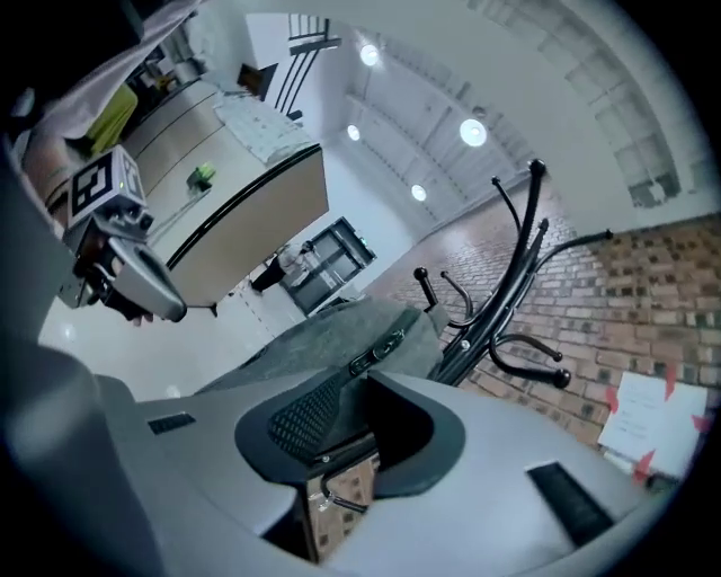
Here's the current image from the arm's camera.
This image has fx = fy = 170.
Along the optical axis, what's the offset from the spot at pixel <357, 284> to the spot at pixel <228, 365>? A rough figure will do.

-3.7 metres

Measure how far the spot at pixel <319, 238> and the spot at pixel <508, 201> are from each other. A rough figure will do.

5.0 metres

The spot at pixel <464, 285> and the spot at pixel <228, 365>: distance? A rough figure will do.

2.2 metres

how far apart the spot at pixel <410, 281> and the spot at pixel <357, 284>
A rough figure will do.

2.7 metres

